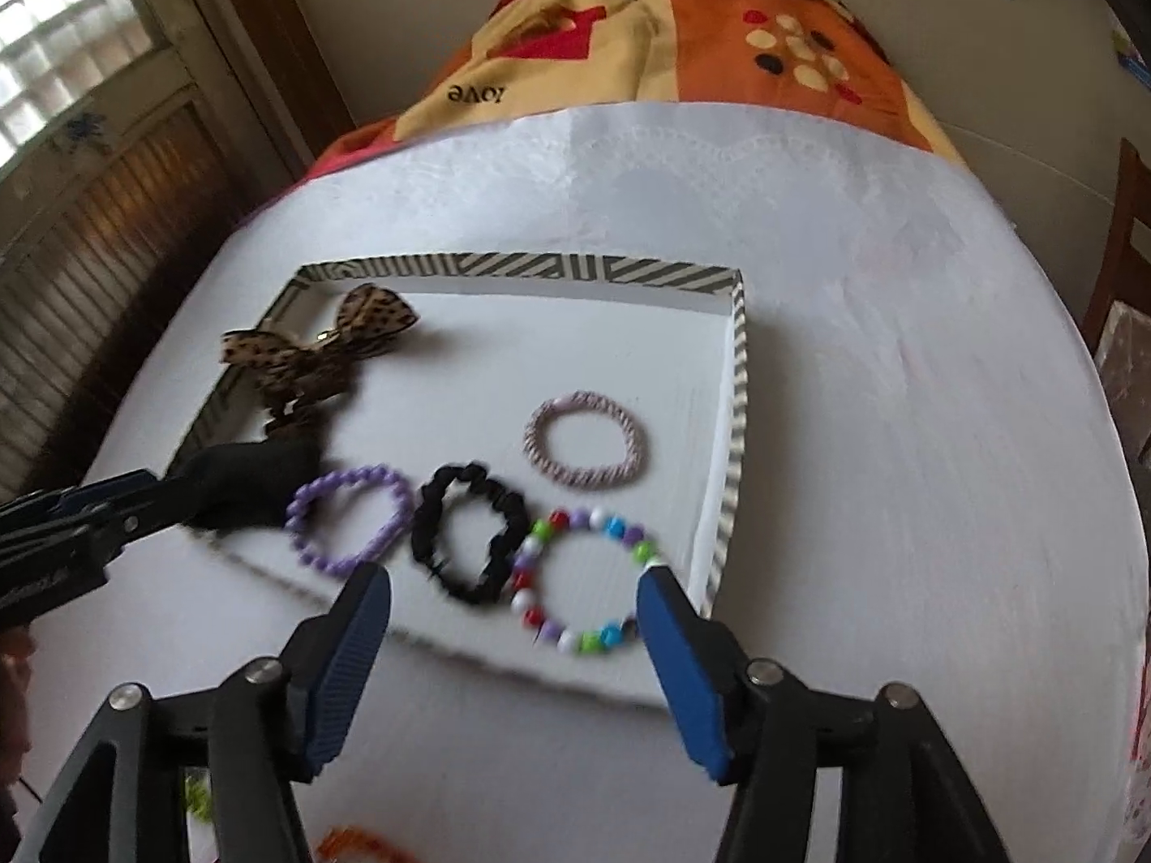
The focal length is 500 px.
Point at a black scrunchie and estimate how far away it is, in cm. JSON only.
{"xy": [506, 504], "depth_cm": 23.1}
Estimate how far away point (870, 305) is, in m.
0.244
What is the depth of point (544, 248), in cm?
31.5
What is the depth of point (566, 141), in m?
0.322
